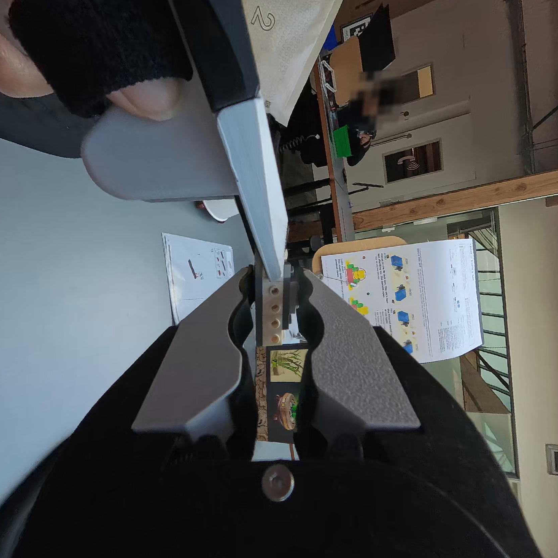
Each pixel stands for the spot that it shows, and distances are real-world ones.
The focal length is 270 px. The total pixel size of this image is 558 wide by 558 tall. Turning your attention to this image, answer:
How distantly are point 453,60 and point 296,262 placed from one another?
4.623m

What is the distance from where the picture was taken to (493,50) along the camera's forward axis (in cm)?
388.0

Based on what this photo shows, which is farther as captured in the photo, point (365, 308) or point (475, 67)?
point (475, 67)

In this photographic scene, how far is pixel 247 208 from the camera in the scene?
9.8cm

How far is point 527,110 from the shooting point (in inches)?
138.39

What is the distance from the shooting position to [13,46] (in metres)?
0.091

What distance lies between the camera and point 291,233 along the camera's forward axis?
3110 millimetres

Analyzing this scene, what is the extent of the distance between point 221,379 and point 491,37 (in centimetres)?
583.8

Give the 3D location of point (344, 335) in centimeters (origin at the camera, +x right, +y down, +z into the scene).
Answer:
(2.2, 1.9, 8.8)

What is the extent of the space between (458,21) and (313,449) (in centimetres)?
584.1

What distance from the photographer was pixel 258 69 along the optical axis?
513mm

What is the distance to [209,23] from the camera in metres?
0.072

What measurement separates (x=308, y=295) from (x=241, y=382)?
0.049 m

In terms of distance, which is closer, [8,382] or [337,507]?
[337,507]

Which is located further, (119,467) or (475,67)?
(475,67)

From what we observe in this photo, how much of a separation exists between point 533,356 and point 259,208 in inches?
190.51

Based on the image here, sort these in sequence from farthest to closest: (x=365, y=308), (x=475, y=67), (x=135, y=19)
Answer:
(x=475, y=67)
(x=365, y=308)
(x=135, y=19)

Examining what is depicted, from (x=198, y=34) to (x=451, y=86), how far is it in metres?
5.488

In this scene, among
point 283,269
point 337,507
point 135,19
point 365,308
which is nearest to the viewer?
point 337,507

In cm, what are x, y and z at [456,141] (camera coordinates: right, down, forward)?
(263.6, -201.4, 410.4)

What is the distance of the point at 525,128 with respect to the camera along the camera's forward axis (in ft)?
11.850

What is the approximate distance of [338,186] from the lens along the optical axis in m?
1.953

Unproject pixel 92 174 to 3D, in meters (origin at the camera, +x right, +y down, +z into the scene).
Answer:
(-0.061, -0.034, 0.092)
